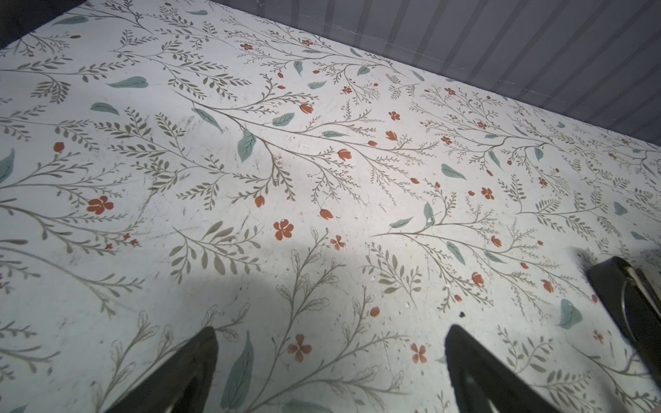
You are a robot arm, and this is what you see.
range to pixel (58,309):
13 centimeters
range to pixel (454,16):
37 centimeters
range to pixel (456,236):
22 centimeters
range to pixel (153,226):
16 centimeters
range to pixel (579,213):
29 centimeters
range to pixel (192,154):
20 centimeters
